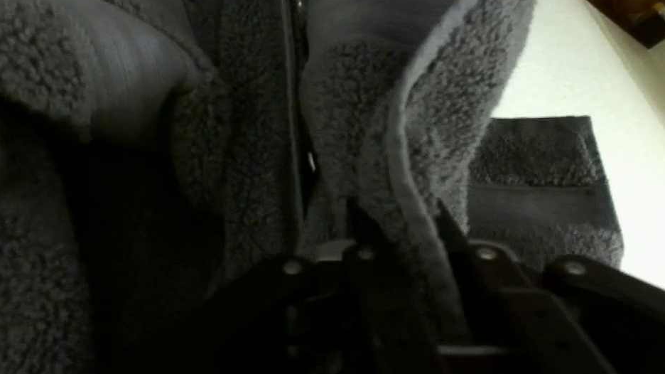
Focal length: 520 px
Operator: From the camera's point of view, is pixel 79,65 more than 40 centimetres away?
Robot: No.
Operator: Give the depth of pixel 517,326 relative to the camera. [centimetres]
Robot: Approximately 9.7 centimetres.
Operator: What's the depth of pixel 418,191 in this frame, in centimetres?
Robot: Around 14.9 centimetres.
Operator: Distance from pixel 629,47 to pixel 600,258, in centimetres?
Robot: My estimate is 124.8 centimetres.
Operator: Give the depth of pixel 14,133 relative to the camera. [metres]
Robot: The depth is 0.155 metres.
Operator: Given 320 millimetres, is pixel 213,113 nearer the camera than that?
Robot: Yes.
